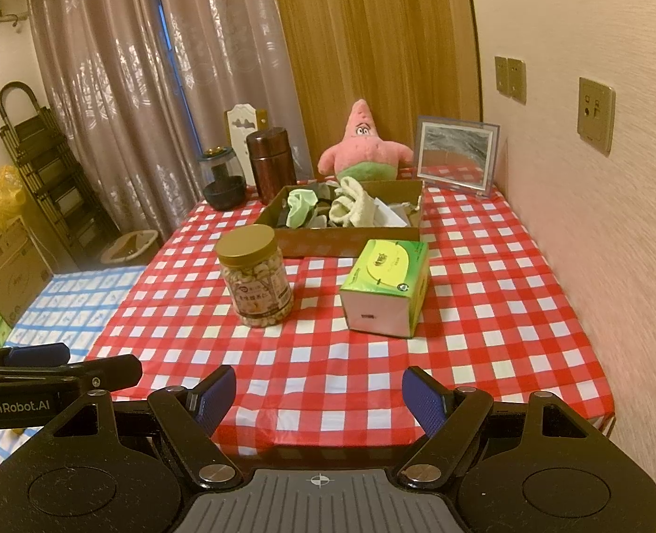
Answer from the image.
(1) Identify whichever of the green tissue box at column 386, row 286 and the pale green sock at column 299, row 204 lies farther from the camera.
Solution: the pale green sock
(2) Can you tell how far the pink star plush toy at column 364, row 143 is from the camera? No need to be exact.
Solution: 81 centimeters
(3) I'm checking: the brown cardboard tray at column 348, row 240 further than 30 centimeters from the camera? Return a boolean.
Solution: true
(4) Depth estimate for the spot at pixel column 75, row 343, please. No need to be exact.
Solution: 101 centimeters
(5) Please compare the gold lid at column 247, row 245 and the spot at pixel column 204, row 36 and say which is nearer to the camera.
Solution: the gold lid at column 247, row 245
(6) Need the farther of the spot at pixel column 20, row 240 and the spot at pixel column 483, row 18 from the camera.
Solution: the spot at pixel column 20, row 240
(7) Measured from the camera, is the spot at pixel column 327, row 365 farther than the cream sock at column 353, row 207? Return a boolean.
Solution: false
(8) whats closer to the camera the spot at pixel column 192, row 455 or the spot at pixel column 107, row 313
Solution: the spot at pixel column 192, row 455
